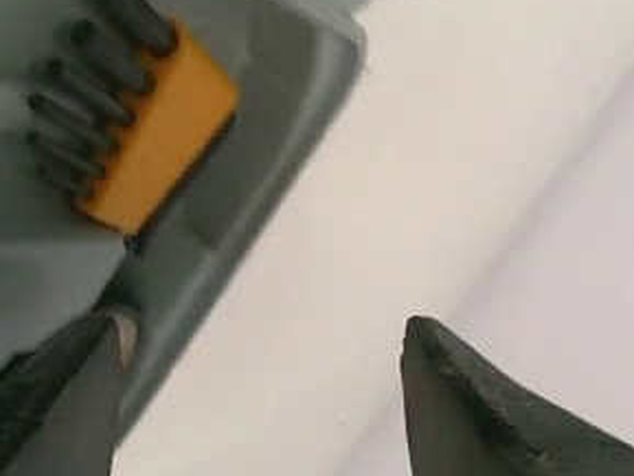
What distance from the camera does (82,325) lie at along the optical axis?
0.438 ft

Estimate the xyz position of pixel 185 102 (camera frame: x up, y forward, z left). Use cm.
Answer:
(2.4, 15.0, 2.3)

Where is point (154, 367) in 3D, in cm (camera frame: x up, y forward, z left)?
(-2.9, 18.9, 3.6)

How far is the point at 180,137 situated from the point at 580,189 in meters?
0.518

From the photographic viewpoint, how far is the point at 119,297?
182mm

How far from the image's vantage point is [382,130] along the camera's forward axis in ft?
0.909

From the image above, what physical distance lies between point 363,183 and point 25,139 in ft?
0.575

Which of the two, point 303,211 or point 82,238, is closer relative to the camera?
point 82,238

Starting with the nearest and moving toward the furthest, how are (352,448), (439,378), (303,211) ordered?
(439,378), (303,211), (352,448)

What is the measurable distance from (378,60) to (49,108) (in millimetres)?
130

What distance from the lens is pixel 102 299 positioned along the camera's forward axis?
7.05 inches

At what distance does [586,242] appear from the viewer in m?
0.626

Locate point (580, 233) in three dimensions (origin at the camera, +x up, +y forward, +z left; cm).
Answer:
(0.3, 62.8, -18.9)

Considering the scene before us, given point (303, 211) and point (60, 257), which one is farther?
point (303, 211)

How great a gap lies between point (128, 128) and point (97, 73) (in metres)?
0.013

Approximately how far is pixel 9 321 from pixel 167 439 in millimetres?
165

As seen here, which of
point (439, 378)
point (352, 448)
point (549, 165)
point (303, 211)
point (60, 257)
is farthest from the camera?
point (352, 448)

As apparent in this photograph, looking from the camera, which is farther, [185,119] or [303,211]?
[303,211]

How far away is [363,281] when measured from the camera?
1.244 ft

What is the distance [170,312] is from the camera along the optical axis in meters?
0.186

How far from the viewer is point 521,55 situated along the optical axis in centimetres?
35.4

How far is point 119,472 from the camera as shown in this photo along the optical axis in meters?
0.279

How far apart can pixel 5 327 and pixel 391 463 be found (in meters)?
0.568
